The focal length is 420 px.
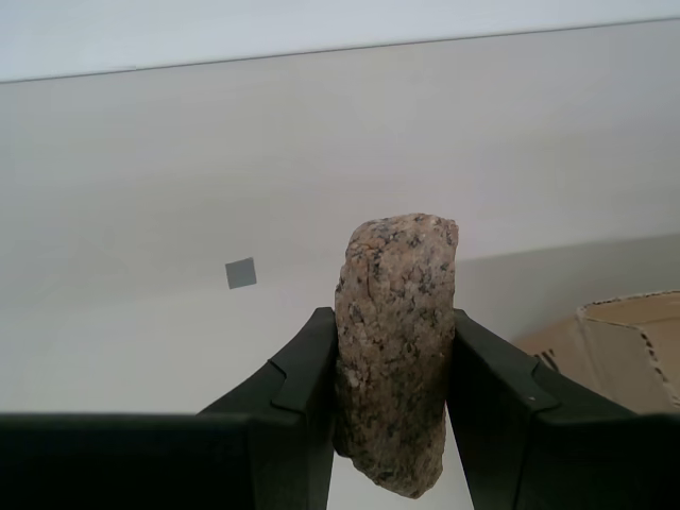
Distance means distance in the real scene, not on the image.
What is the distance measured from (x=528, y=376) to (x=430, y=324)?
21 millimetres

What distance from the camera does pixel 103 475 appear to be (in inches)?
1.45

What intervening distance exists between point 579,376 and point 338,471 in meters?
0.177

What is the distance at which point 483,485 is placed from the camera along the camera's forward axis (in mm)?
76

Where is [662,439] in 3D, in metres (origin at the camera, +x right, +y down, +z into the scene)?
(0.028, 0.016, 0.037)

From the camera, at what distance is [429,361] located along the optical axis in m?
0.086

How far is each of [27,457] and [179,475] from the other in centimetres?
1.3

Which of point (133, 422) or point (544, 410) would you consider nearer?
point (133, 422)

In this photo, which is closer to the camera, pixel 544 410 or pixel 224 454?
pixel 224 454

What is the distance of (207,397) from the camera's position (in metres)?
0.310

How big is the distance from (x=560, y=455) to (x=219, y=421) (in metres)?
0.043

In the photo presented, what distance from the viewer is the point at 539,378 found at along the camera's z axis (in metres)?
0.068

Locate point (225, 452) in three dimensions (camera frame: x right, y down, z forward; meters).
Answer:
(-0.011, 0.017, 0.036)

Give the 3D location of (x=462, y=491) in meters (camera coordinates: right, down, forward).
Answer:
(0.080, 0.167, 0.299)

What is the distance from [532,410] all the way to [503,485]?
18 millimetres

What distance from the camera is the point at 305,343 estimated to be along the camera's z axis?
0.083 m

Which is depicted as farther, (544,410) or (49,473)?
(544,410)

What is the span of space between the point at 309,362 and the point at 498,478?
0.037 metres

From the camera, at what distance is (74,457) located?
0.119ft

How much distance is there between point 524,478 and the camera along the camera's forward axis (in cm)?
6.1

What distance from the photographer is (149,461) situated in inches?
1.43
